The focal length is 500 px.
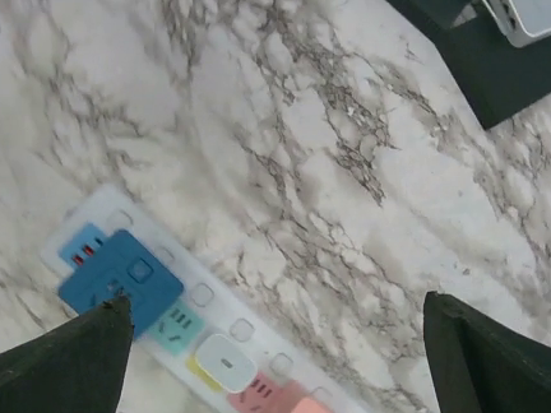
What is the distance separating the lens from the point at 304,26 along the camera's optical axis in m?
0.473

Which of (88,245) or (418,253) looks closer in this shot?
(88,245)

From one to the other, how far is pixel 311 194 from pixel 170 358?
0.184 meters

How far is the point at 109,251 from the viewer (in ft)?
1.078

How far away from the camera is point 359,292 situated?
0.441m

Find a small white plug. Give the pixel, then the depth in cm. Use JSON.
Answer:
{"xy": [227, 362], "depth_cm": 34.4}

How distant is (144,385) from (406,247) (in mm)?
256

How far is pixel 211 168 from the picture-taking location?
17.25 inches

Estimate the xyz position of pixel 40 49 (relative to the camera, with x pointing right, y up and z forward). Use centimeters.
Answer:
(-19.5, 13.0, 43.2)

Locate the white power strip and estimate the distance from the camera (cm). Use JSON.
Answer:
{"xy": [203, 300], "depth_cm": 38.8}

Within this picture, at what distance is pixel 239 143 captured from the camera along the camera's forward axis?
1.462ft

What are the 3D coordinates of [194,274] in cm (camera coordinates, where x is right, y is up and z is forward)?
(-6.3, -5.4, 39.2)

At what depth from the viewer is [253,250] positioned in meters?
0.432

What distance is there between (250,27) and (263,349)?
0.285m

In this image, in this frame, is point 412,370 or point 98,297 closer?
point 98,297

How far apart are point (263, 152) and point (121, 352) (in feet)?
1.060

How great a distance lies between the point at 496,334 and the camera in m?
0.101

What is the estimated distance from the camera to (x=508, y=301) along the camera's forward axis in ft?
1.515

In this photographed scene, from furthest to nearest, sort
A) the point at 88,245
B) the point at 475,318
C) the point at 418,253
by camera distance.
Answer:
the point at 418,253
the point at 88,245
the point at 475,318
